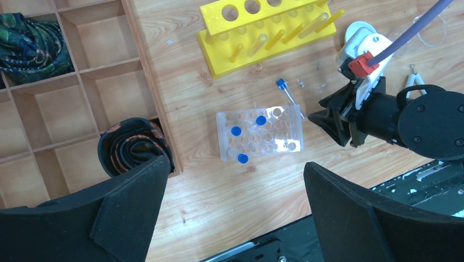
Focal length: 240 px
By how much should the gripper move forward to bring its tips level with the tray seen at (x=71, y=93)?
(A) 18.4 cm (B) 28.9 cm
A
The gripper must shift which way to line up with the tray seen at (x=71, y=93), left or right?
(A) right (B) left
B
